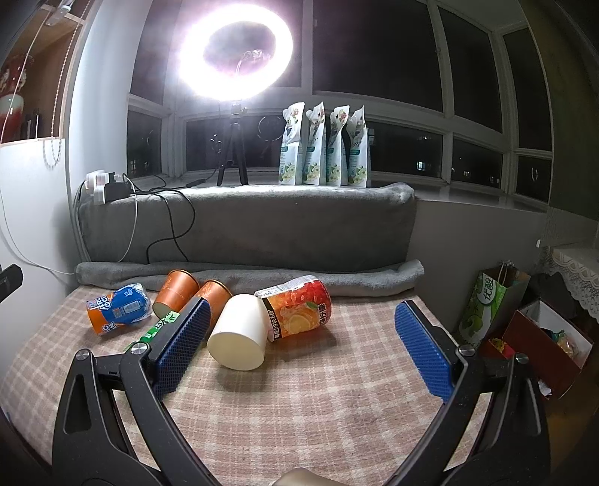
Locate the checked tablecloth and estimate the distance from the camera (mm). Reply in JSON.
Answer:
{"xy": [299, 403], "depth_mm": 218}

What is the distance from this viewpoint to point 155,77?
2.562 feet

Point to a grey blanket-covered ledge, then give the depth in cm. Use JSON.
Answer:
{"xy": [262, 227], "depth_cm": 44.8}

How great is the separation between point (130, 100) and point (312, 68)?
893 millimetres

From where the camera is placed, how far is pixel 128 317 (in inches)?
11.65

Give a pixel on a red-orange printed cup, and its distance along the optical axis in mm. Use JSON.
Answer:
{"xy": [299, 310], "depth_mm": 307}

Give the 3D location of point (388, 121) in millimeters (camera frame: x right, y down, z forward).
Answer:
(490, -643, 1114)

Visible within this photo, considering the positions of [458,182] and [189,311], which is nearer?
[189,311]

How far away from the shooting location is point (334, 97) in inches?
41.26

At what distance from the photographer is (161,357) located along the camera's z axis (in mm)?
66

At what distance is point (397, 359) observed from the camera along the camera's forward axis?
0.911 ft

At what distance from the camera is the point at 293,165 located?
58.1cm

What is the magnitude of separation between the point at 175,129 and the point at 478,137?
188.9cm

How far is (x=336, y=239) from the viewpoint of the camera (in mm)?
465

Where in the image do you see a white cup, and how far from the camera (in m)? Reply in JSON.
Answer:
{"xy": [240, 342], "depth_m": 0.248}

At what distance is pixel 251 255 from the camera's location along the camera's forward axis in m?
0.465

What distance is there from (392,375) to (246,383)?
0.631ft

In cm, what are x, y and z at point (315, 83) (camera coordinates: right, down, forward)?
(7.7, -80.9, 102.8)

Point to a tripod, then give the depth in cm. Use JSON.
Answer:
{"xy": [234, 142], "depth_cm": 48.0}

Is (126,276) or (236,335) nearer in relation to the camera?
(236,335)

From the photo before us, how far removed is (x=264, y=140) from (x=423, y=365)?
1235mm

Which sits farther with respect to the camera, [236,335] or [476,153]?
[476,153]
